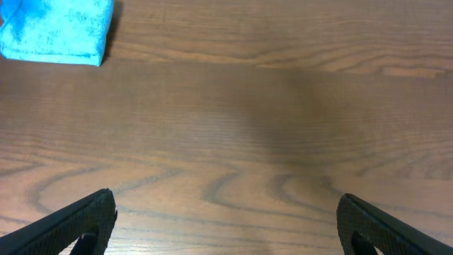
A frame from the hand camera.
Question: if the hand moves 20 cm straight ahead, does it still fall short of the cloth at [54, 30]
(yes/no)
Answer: yes

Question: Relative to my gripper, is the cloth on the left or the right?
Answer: left

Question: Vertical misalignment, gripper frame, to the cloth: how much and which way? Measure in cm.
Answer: 6.0 cm up

